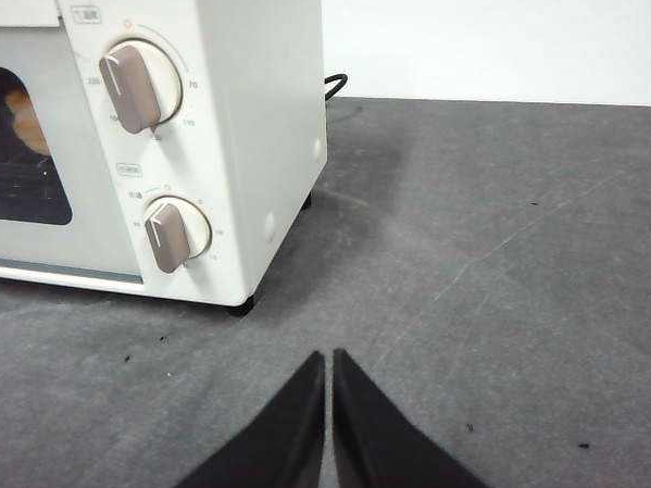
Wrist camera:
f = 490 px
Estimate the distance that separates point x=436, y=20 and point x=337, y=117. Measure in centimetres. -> 17.3 centimetres
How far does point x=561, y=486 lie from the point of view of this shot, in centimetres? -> 21.8 centimetres
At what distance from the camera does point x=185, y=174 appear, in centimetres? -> 24.1 centimetres
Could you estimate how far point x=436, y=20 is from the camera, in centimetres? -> 62.7 centimetres
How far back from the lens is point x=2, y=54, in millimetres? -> 232 millimetres
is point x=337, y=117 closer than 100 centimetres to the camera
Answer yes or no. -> yes
